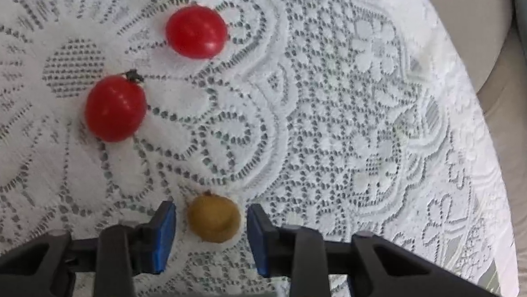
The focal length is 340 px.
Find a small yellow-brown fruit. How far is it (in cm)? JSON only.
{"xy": [214, 217], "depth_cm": 17.2}
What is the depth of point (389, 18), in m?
0.24
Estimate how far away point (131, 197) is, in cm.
17.7
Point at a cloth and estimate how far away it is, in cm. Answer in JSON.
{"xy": [61, 159], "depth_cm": 16.6}
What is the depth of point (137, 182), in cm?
17.8
